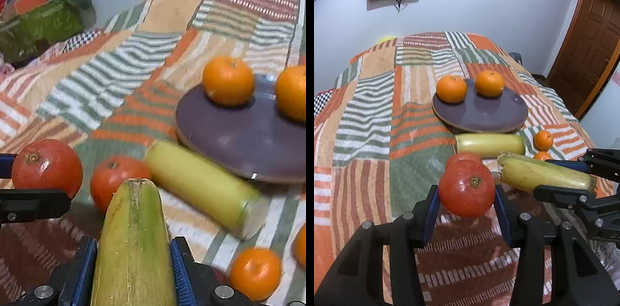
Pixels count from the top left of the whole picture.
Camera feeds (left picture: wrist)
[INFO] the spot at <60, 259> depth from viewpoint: 17.0 centimeters
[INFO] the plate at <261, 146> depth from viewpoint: 23.0 centimeters
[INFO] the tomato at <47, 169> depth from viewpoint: 13.7 centimeters
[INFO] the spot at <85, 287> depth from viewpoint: 8.0 centimeters
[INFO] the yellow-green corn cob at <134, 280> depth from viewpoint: 7.8 centimeters
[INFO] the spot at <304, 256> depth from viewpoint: 13.7 centimeters
